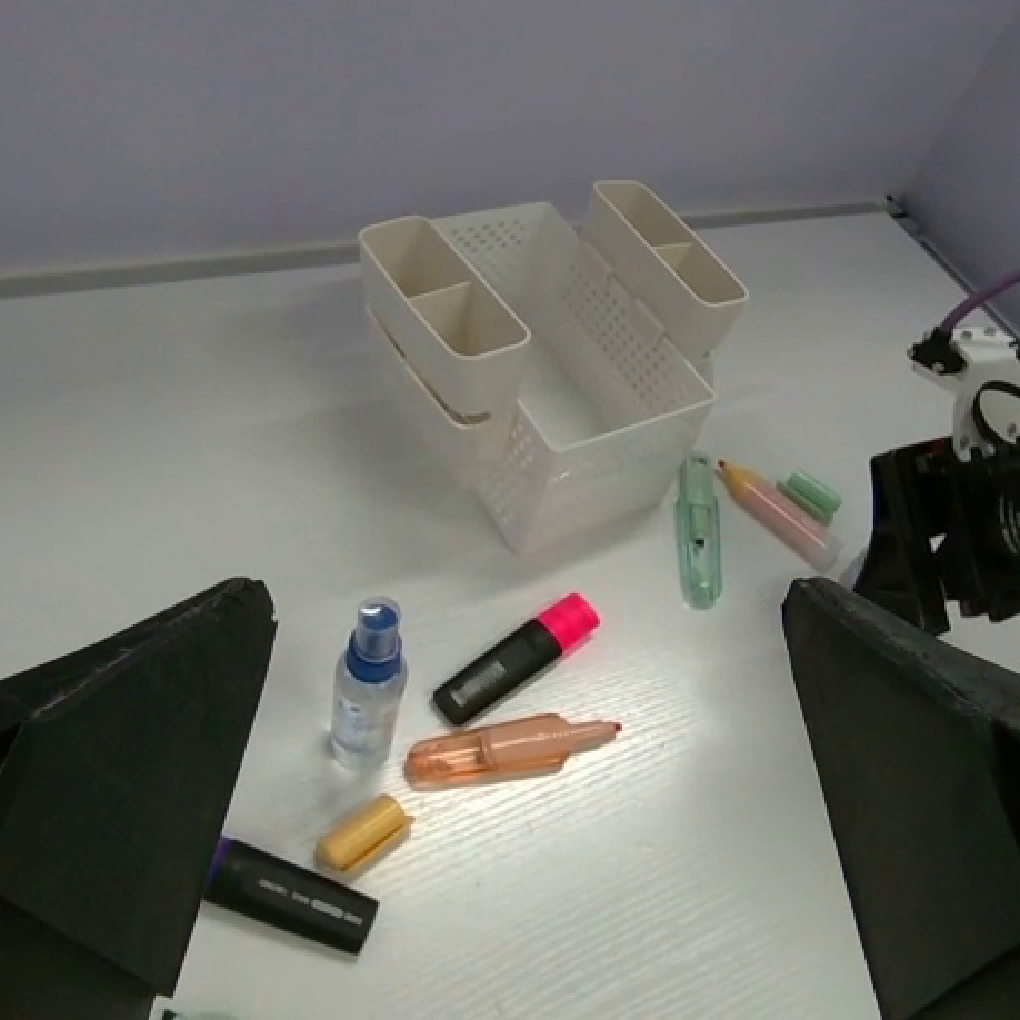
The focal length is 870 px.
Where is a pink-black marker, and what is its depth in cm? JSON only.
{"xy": [516, 658], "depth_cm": 47.5}
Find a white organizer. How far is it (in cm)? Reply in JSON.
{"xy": [565, 454], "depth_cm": 47.0}
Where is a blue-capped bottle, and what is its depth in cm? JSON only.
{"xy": [372, 663], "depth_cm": 35.8}
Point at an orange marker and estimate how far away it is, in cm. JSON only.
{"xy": [536, 743], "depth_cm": 44.9}
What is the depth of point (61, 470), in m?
0.496
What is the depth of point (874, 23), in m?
0.757
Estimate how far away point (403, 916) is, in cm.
39.6
